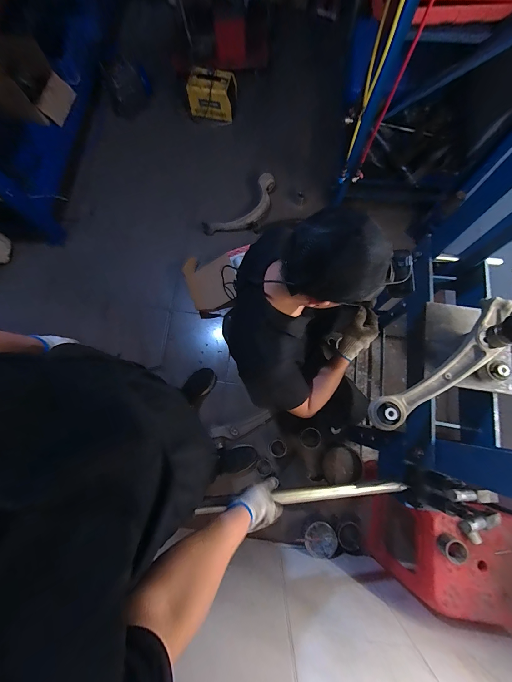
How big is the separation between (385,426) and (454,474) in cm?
17.1

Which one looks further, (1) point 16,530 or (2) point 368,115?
(2) point 368,115

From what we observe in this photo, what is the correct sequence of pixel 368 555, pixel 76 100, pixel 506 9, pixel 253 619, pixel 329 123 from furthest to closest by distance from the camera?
pixel 76 100
pixel 329 123
pixel 368 555
pixel 506 9
pixel 253 619

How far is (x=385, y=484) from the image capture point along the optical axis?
729 mm

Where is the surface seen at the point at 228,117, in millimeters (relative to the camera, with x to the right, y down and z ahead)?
(-151, -1207, 1561)

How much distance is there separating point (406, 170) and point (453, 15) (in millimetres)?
512

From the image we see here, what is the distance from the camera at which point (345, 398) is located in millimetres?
1142

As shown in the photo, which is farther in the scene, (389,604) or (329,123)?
(329,123)

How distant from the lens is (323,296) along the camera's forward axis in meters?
0.543

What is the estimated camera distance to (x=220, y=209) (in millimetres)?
1463

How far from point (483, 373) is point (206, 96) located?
1.752 m

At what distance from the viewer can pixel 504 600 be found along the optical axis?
2.337ft

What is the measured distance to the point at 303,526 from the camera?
110.7cm

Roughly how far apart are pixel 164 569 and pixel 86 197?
1605mm

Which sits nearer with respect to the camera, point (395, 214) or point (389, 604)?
point (389, 604)

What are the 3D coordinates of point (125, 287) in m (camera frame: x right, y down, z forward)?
(-0.691, -0.282, 1.531)

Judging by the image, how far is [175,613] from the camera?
1.162 ft

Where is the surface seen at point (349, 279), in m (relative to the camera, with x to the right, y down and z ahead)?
(0.165, -0.108, 0.509)

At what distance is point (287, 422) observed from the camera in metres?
1.212

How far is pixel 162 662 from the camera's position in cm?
28.7

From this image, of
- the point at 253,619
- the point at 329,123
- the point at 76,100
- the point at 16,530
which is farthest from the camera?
the point at 76,100

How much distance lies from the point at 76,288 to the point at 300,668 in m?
1.722

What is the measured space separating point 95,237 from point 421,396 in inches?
63.82
